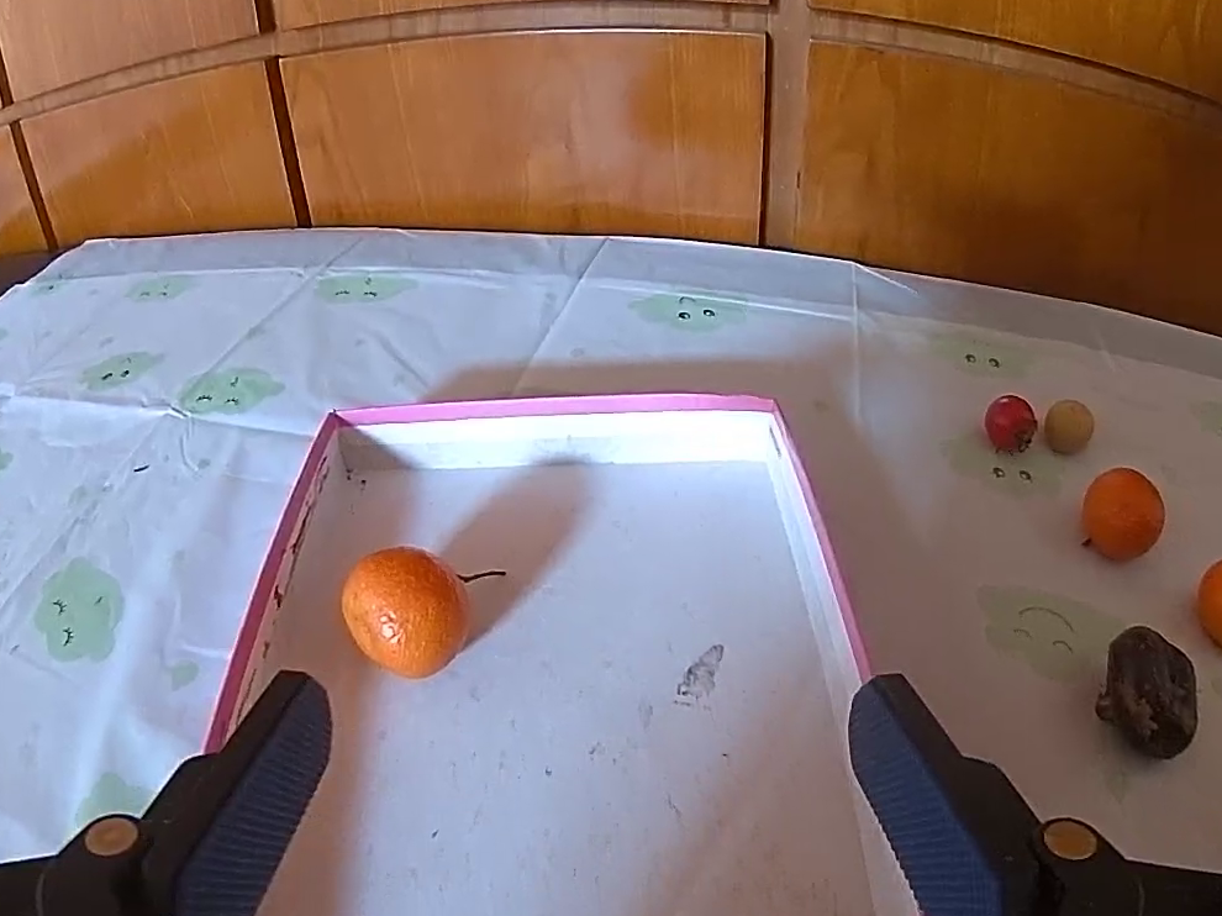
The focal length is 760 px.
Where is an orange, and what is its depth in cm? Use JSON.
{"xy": [405, 609], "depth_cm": 21.6}
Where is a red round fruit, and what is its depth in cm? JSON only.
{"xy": [1009, 419], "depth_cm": 31.5}
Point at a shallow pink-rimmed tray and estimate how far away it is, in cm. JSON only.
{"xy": [610, 837], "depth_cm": 19.4}
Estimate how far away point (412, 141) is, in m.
0.513
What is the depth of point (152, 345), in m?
0.429
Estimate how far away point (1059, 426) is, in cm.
31.7
